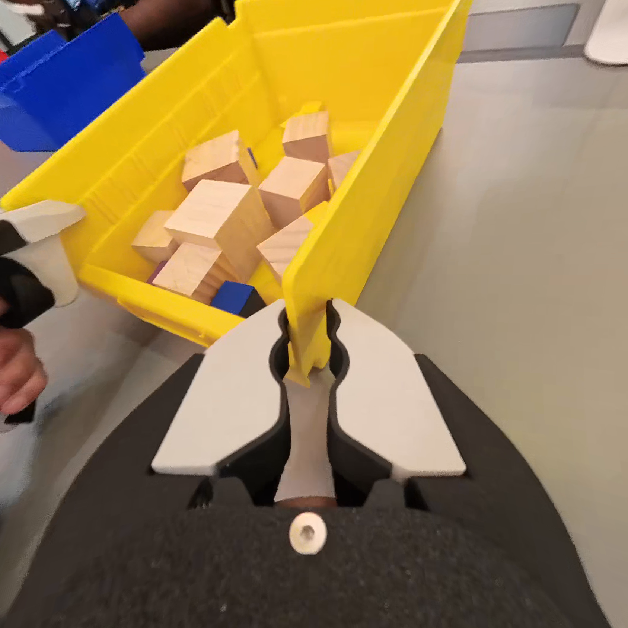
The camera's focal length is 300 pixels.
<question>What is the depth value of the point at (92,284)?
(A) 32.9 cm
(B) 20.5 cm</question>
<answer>B</answer>
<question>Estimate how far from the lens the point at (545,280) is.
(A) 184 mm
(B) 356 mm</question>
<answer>A</answer>
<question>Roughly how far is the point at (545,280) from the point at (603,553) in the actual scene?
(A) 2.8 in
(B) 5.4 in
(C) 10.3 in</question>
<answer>B</answer>
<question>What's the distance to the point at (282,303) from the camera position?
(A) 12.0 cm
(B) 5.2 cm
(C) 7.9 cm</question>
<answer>A</answer>
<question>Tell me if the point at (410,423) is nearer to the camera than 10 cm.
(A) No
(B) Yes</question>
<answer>B</answer>
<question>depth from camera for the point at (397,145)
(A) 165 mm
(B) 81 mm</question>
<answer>A</answer>
